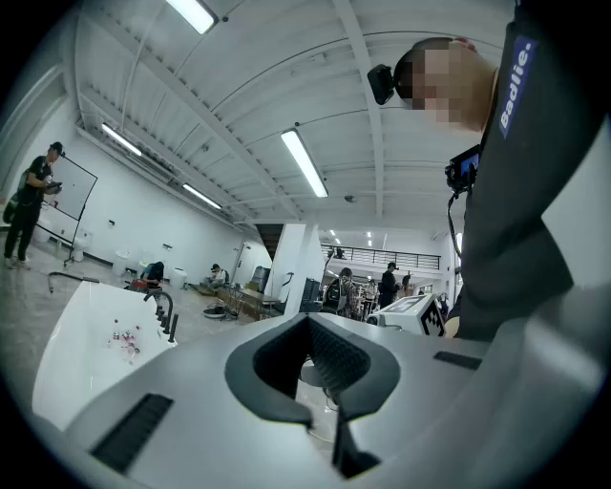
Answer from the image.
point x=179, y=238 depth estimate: 12 ft
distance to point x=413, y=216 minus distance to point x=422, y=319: 8 ft
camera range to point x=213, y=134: 5 ft
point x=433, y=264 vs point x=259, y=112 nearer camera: point x=259, y=112
